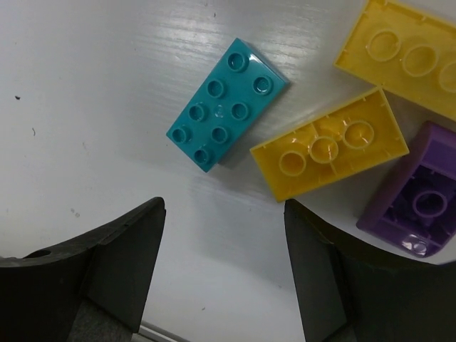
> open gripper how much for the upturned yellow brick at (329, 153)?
2.9 cm
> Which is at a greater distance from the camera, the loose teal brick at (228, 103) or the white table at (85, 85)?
the white table
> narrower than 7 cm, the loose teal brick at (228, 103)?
yes
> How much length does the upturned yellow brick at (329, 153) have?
6.2 cm
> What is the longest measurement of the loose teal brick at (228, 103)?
6.4 cm
